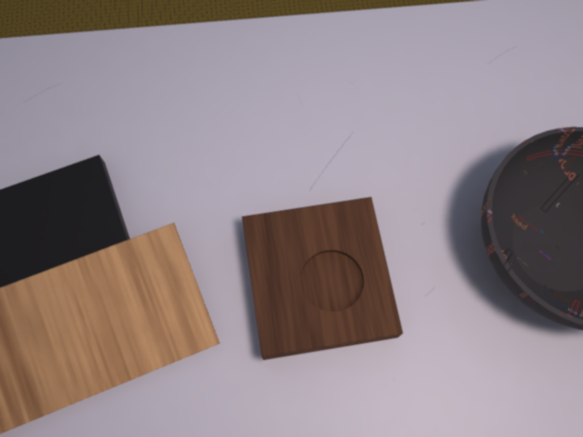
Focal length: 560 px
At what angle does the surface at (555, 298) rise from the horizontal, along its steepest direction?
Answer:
34 deg
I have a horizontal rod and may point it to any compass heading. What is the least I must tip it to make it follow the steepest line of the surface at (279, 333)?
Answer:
0 deg
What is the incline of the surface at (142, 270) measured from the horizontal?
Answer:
12 deg
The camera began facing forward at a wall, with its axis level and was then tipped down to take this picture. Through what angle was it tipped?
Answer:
70 deg
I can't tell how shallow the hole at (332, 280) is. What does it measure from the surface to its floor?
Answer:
0.5cm
